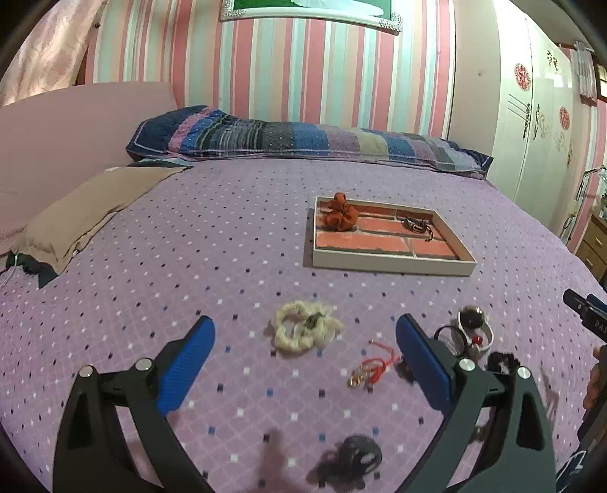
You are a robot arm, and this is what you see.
From the camera's viewpoint, the farther of the point at 367,308 and the patchwork pillow near 304,140 is the patchwork pillow near 304,140.
From the cream scrunchie near 304,329 to the patchwork pillow near 304,140 it is 100 centimetres.
By my estimate, the point at 241,349 is 25 centimetres from the camera.
The white-rimmed tray near 391,264 has a depth from the camera of 38 centimetres.
From the camera's viewpoint, the farther of the cream scrunchie near 304,329 and the orange scrunchie near 338,217 is the orange scrunchie.
